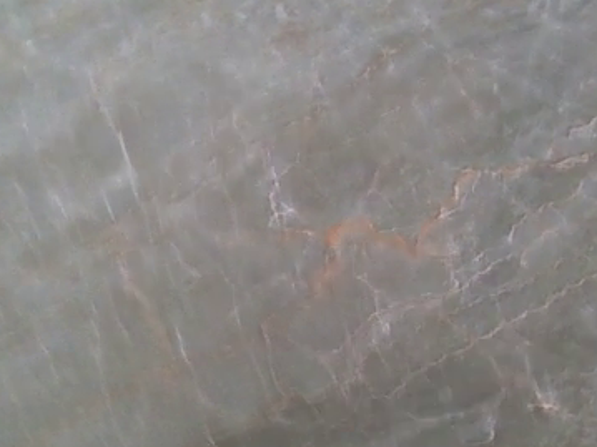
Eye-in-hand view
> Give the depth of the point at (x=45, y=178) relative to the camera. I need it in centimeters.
24.4
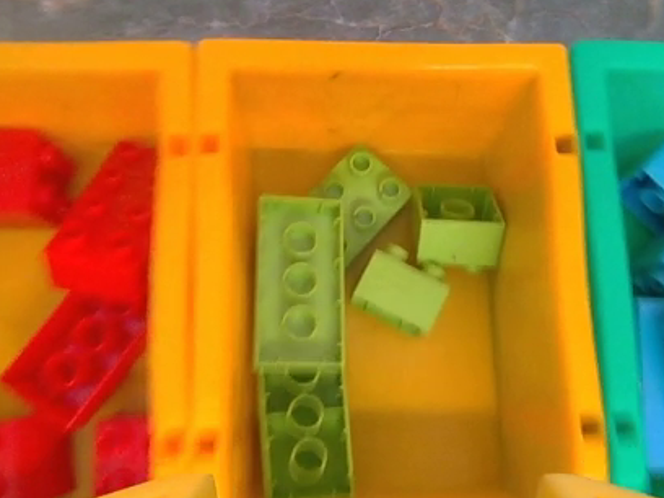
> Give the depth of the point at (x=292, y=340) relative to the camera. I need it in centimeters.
22.8
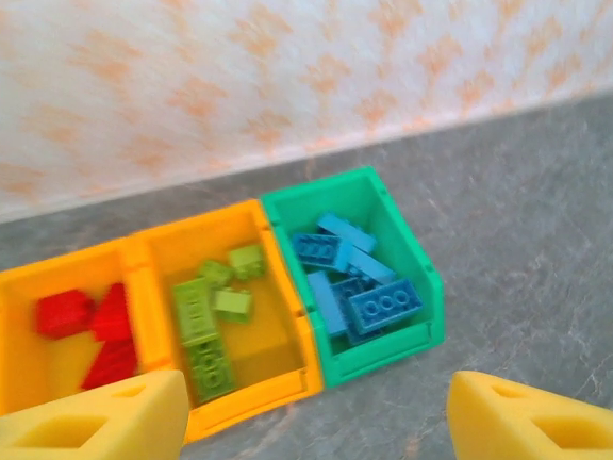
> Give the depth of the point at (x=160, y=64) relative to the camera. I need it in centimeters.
40.0
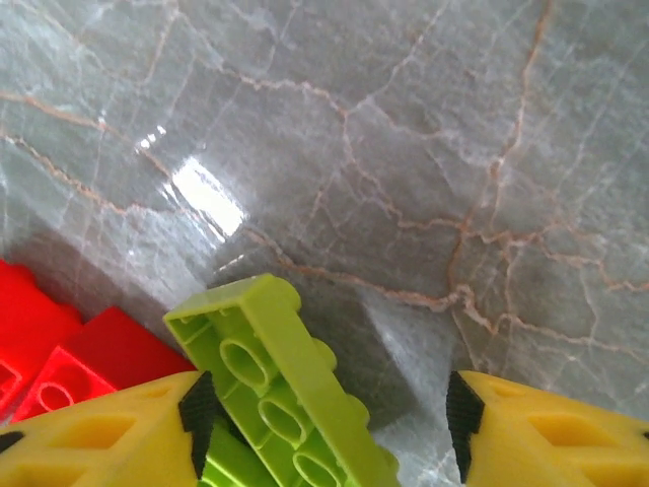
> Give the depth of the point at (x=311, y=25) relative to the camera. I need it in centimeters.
7.5
